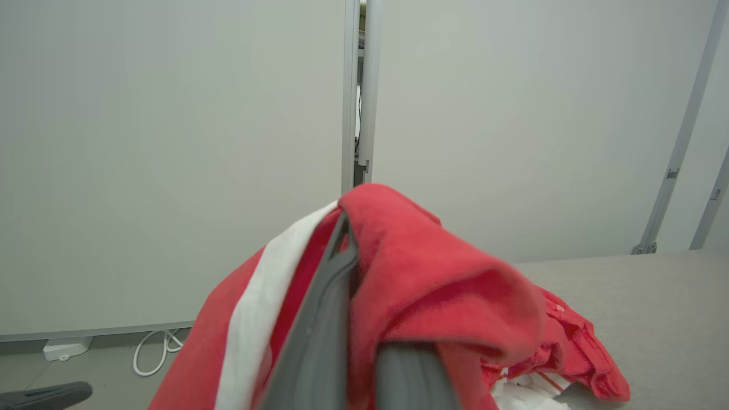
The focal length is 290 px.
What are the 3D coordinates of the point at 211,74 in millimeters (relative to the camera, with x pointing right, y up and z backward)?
(-316, 267, -570)

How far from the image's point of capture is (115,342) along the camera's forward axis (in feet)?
2.462

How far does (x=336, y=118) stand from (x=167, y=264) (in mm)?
543

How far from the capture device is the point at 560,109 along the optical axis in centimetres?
76.2

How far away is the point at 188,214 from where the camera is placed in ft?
2.139

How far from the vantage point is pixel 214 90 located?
0.581 m

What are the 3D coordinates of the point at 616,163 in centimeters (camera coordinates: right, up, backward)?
(79.5, 13.1, -87.1)

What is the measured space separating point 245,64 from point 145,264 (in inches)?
20.73

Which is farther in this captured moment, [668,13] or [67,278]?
[668,13]

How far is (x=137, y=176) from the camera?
0.601 meters

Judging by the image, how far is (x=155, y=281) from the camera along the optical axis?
0.686 meters

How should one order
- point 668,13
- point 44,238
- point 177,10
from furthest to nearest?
point 668,13, point 44,238, point 177,10

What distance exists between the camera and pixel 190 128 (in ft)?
1.950

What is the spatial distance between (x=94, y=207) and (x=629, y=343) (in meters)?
0.971

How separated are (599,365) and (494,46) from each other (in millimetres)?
676

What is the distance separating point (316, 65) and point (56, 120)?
53.5cm

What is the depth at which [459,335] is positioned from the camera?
6.1 centimetres

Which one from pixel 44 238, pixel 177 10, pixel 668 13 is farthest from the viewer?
pixel 668 13

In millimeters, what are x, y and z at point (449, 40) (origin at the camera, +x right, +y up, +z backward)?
(195, 379, -642)

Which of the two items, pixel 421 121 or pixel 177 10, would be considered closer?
pixel 177 10

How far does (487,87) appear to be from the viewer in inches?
27.51

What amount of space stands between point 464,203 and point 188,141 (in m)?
0.708
